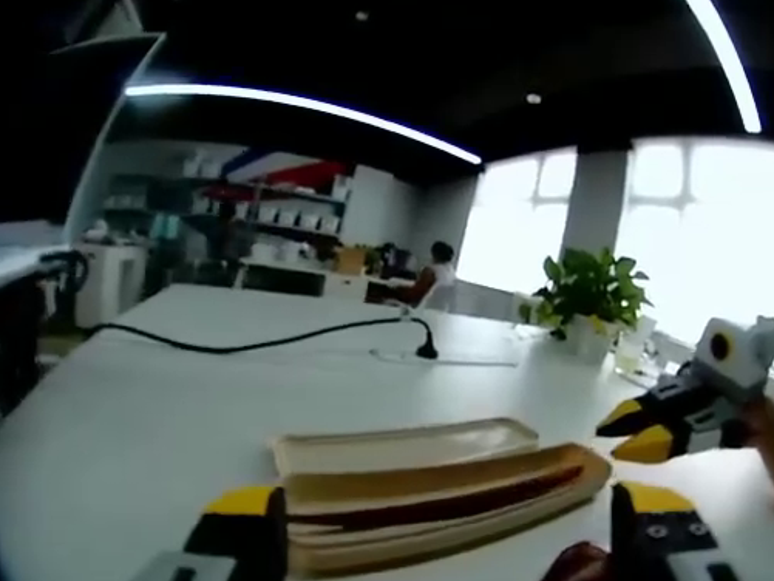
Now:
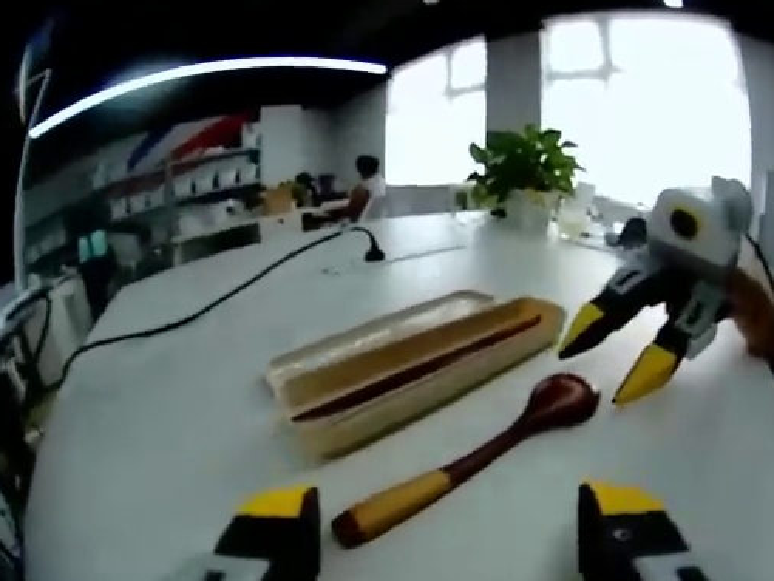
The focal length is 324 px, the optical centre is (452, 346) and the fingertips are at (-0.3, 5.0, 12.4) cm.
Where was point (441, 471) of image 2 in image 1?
out of view
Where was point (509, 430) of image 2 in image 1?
out of view
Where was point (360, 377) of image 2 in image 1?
[374, 495]
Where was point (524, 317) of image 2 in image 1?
[564, 465]
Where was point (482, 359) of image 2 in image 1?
[510, 512]
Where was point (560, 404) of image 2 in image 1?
[580, 576]
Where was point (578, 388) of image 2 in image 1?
[602, 562]
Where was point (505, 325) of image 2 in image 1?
[543, 471]
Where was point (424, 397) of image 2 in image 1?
[436, 540]
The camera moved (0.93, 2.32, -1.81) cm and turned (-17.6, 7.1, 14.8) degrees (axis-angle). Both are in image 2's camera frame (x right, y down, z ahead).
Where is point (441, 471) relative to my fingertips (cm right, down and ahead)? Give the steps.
Same point in image 1: out of view, so can't triangulate
Estimated depth ≈ 14.1 cm
Right of the camera ≈ -0.5 cm
Down from the camera ≈ 5.8 cm
Offset = (right, down, depth) − fingertips = (-0.5, 5.8, 14.1) − (-0.3, 5.0, 12.4) = (-0.2, 0.8, 1.7) cm
Would the fingertips close on that exact spot? no
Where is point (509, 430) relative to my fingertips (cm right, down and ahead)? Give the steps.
Same point in image 1: out of view, so can't triangulate
Estimated depth ≈ 16.8 cm
Right of the camera ≈ 3.1 cm
Down from the camera ≈ 4.5 cm
Offset = (right, down, depth) − fingertips = (3.1, 4.5, 16.8) − (-0.3, 5.0, 12.4) = (3.4, -0.5, 4.4) cm
Would the fingertips close on that exact spot? no
